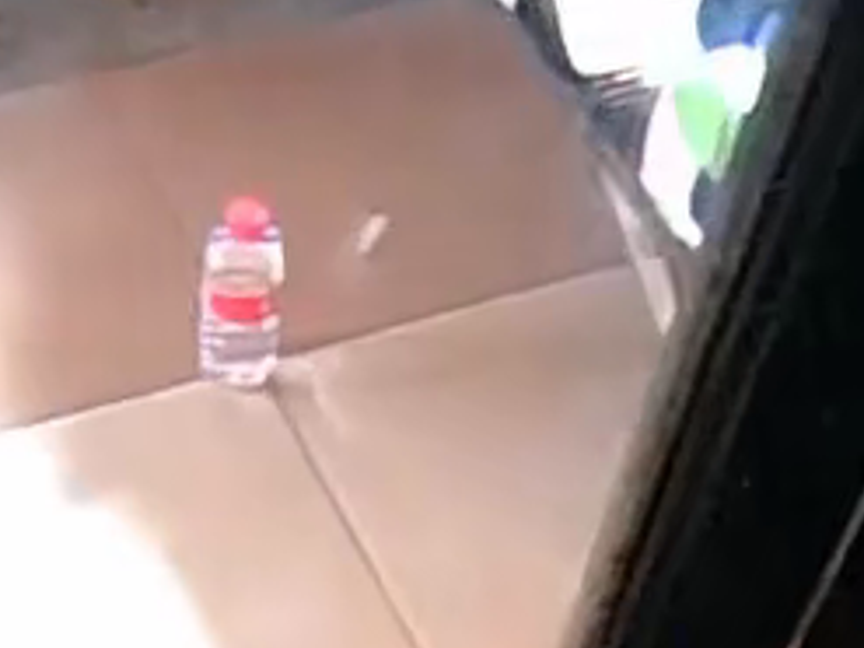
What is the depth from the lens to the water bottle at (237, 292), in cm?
168.6
